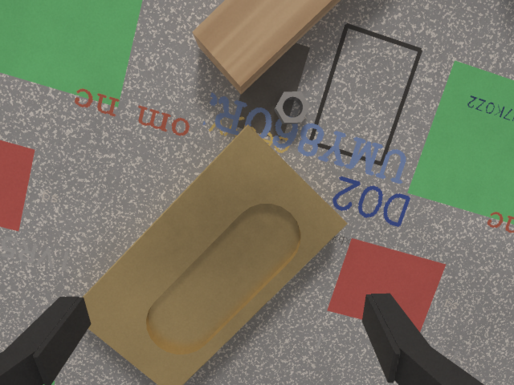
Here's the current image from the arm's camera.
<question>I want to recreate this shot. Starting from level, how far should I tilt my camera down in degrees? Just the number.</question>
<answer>82</answer>
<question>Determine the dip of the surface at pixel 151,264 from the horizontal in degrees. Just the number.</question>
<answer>0</answer>
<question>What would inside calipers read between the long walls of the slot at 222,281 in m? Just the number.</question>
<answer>0.03</answer>
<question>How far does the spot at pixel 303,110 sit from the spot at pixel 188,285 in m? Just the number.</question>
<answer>0.09</answer>
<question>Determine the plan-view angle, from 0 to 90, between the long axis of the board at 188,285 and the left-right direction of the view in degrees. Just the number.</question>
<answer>46</answer>
